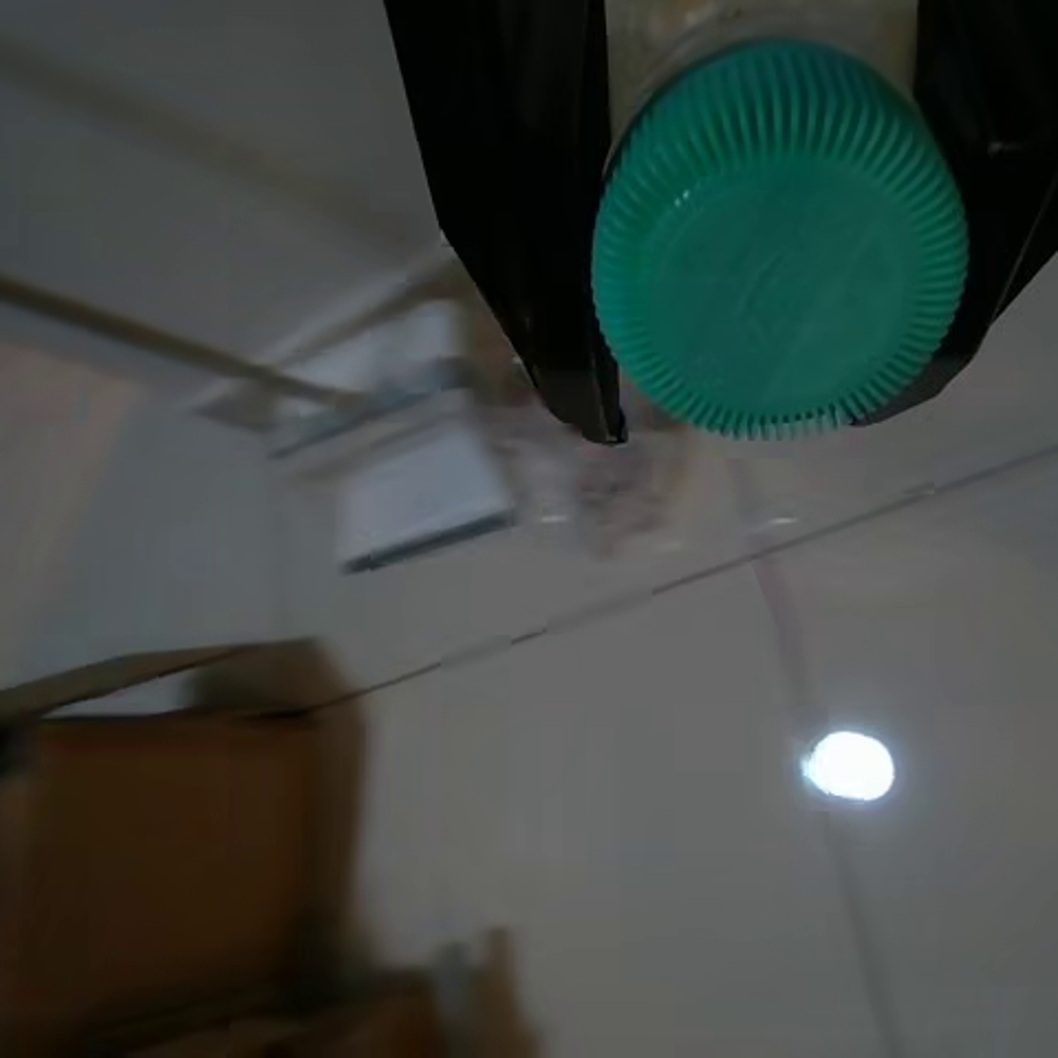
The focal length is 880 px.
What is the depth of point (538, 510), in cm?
80.6
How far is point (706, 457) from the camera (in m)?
0.737
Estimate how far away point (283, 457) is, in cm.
86.8
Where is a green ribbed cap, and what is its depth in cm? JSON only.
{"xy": [781, 267], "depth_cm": 6.7}
